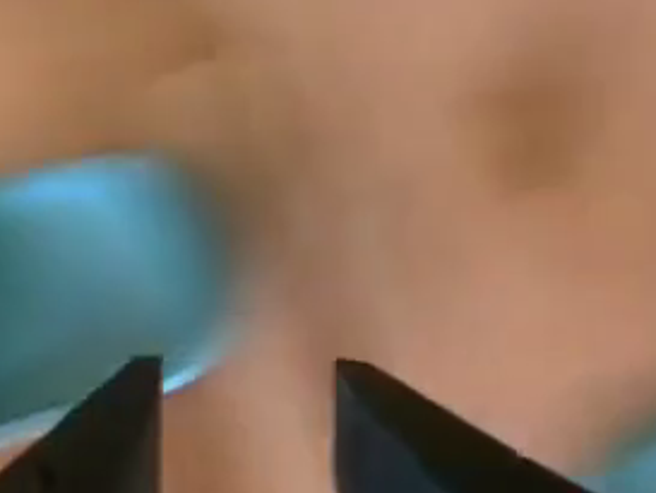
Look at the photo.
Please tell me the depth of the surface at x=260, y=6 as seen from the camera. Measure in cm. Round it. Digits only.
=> 23
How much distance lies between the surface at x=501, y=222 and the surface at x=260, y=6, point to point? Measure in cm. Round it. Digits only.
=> 9
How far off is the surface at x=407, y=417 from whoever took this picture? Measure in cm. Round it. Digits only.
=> 9
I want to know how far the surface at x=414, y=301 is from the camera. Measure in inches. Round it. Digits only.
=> 9
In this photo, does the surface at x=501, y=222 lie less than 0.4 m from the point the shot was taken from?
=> Yep
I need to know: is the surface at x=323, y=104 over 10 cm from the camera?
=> Yep
